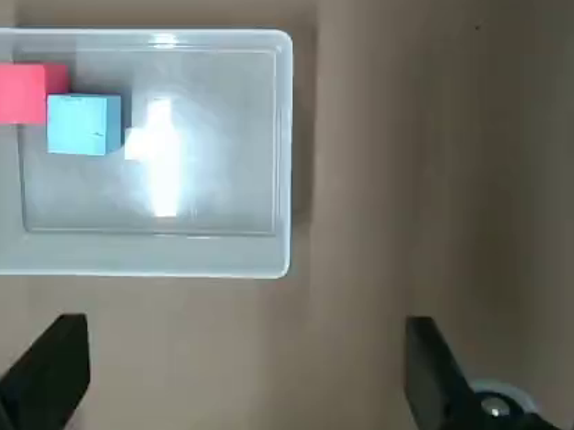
- How far should the jaws open to grab the light-blue block at (83, 121), in inches? Digits only.
= 2.9
- please estimate depth for the white plastic bin
(in inches) Digits only.
= 24.5
- Measure the straight-line distance from the red block at (18, 88) to the white plastic bin at (197, 201). (in inches) Digits only.
= 8.8
- What's the z-distance of the light-blue block at (83, 121) from the camera, in inches? Digits only.
= 21.6
